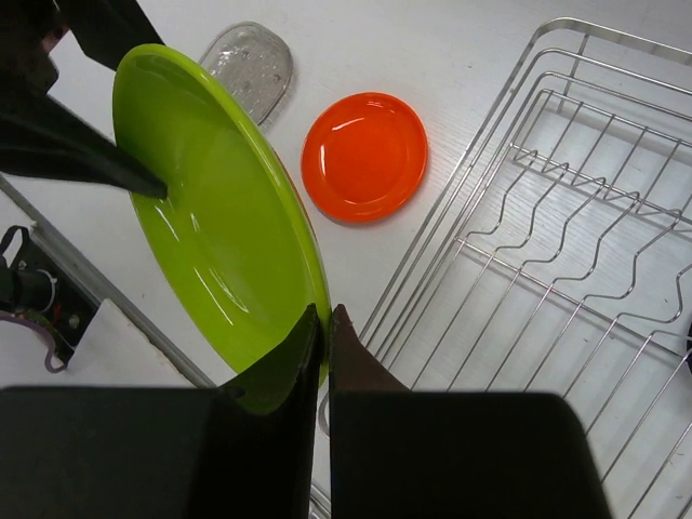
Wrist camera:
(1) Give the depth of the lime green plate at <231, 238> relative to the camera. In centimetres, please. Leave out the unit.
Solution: 20
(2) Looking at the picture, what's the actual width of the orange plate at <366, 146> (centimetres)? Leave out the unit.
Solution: 15
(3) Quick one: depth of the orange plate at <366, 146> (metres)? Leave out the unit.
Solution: 0.49
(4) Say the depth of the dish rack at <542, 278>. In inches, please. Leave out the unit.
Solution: 17
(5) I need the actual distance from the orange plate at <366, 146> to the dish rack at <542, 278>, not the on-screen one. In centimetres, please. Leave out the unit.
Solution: 24
